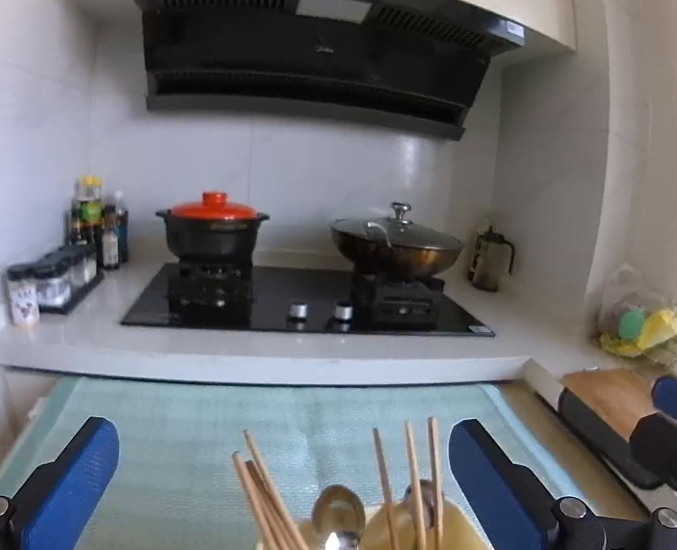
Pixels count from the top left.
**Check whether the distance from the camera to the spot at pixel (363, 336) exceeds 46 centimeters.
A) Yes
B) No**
A

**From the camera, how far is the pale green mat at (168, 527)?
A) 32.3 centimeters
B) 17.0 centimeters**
A

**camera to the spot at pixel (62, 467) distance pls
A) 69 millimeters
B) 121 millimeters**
A

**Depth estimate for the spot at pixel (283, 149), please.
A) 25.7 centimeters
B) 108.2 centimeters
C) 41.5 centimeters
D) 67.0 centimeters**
B

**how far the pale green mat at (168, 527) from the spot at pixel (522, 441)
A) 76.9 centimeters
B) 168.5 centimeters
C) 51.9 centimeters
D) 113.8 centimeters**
C

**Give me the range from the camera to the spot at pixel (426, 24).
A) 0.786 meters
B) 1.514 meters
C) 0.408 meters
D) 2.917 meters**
A

